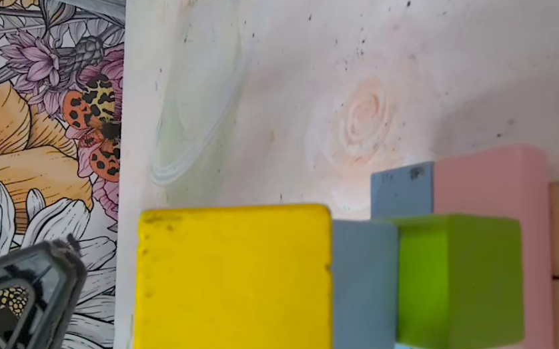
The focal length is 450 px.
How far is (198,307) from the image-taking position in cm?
8.5

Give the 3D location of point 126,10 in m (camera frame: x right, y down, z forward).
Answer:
(-0.225, -0.225, 0.717)

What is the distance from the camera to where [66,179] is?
0.682 m

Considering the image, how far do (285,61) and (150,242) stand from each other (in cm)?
21.2

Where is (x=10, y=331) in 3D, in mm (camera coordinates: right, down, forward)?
(-102, 57, 176)

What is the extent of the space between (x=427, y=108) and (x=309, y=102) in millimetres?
88

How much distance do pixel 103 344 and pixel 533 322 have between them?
0.677 m

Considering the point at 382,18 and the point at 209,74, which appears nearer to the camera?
the point at 382,18

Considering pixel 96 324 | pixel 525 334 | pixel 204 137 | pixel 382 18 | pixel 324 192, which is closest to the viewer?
pixel 525 334

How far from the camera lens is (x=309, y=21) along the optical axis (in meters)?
0.265

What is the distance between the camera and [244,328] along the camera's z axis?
0.268 feet

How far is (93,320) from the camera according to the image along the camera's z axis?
66.7 cm

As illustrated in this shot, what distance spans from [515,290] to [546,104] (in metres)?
0.063

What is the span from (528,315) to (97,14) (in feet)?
2.521

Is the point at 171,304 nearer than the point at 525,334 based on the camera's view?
Yes

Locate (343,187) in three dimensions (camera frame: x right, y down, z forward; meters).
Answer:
(0.033, 0.007, 0.222)

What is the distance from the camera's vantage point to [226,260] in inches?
3.34

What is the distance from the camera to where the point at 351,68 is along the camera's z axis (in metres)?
0.226

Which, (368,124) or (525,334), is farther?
(368,124)

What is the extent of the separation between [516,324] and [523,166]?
0.038 meters

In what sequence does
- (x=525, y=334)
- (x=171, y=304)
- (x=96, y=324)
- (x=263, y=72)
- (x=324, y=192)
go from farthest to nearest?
(x=96, y=324) > (x=263, y=72) > (x=324, y=192) > (x=525, y=334) > (x=171, y=304)

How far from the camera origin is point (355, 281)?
3.88 inches

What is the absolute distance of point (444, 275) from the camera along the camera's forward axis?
9.4 cm
